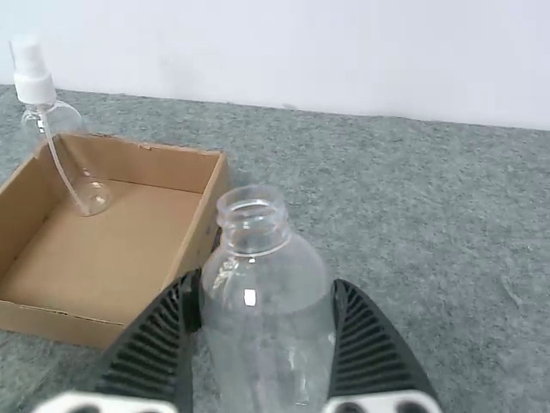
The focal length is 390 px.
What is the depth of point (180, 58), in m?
0.41
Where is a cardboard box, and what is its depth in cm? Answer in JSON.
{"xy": [79, 275], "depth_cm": 28.8}
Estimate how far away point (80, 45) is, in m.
0.41
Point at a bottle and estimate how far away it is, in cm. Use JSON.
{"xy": [266, 296], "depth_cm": 11.7}
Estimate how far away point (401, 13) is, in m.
0.35
